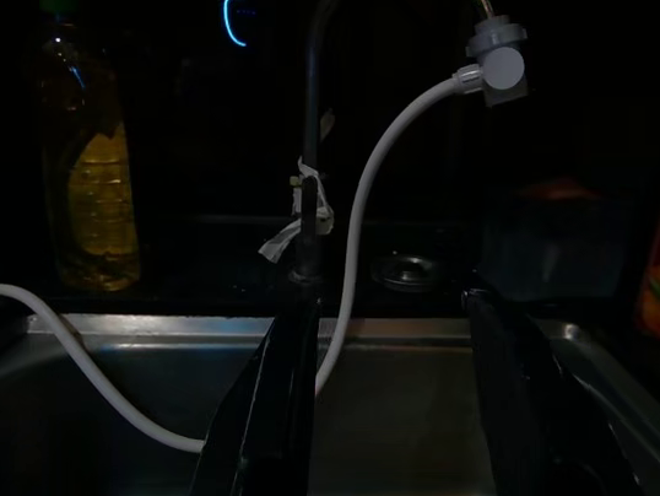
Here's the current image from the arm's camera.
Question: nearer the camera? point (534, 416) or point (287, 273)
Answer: Point (534, 416).

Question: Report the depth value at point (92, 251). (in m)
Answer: 0.485 m.

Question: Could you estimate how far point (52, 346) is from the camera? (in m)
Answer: 0.448 m.

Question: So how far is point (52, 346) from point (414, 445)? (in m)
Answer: 0.342 m.

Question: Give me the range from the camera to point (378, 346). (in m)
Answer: 0.467 m.

